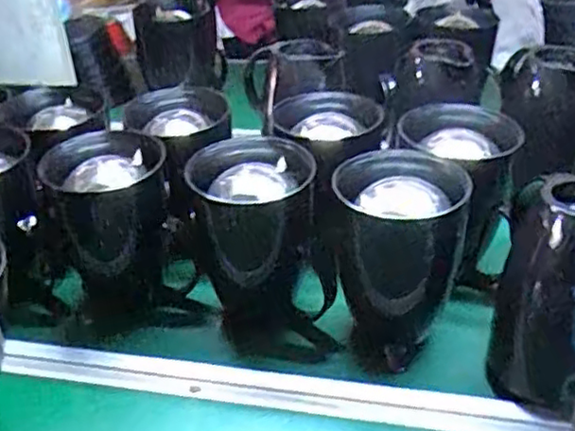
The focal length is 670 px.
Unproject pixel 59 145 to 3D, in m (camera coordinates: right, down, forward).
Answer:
(-0.253, -0.078, 0.740)

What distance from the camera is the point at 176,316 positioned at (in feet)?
2.655

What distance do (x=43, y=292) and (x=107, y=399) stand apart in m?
0.197

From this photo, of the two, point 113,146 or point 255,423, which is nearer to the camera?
point 255,423

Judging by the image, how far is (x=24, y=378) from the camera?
2.274 feet

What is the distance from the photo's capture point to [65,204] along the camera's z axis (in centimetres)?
70.8

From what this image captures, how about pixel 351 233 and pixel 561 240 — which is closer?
pixel 561 240

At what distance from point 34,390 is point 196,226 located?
23.9 cm

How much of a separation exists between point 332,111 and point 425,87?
0.523 feet

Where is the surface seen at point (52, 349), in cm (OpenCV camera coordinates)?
(-25.4, 14.5, 72.1)

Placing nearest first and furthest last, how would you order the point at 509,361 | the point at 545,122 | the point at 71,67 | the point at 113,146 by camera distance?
the point at 509,361 < the point at 113,146 < the point at 545,122 < the point at 71,67

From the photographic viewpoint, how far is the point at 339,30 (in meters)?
1.032

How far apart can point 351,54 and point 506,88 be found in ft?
0.825

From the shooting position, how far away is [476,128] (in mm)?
804

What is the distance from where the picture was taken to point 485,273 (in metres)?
0.798

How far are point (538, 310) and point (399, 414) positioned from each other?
16.4 cm

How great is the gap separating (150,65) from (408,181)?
2.320 ft

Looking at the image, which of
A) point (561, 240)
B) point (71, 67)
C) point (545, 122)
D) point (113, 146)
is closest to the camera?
point (561, 240)

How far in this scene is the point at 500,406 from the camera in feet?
2.111

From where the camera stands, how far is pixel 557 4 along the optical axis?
1.091 metres

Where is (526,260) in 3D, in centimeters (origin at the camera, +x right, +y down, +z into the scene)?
(22.2, 4.2, 62.4)

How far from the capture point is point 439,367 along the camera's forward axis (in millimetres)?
691

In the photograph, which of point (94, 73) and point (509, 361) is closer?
point (509, 361)
